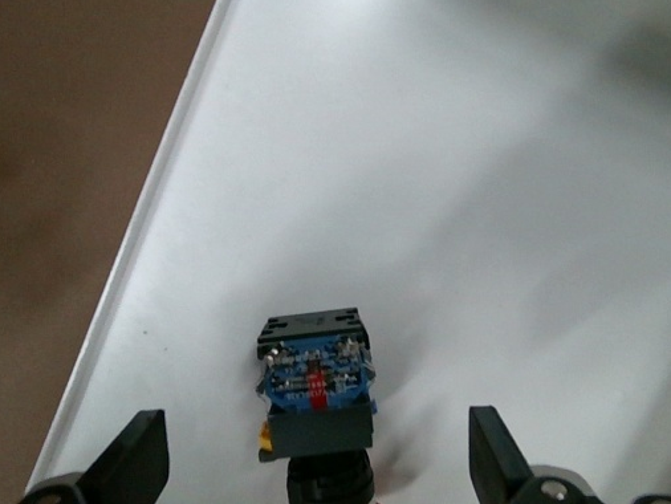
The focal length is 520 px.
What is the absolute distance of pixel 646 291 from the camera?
7.60 inches

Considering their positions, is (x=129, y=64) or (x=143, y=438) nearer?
(x=143, y=438)

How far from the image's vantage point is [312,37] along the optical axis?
0.178m

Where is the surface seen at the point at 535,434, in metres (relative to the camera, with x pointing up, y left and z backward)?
(-0.073, -0.080, -0.204)

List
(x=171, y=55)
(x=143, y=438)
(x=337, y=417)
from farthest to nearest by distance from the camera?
(x=171, y=55) > (x=337, y=417) > (x=143, y=438)

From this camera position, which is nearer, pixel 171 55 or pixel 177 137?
pixel 177 137

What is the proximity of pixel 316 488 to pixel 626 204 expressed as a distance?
0.151 meters

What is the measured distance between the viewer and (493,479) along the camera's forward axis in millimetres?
124

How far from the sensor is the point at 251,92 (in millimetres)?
181

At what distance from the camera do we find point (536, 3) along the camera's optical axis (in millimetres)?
174

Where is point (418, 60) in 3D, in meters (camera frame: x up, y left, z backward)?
(0.068, -0.030, -0.179)

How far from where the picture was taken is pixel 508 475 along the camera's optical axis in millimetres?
114

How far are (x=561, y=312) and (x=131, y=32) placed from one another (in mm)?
211

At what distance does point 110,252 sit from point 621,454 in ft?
0.757

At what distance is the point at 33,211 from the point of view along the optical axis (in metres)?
0.231

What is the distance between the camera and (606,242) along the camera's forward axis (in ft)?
0.623

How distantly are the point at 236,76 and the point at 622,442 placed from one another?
0.676 ft

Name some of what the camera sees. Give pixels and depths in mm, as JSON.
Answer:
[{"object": "button", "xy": [316, 415], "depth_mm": 167}]
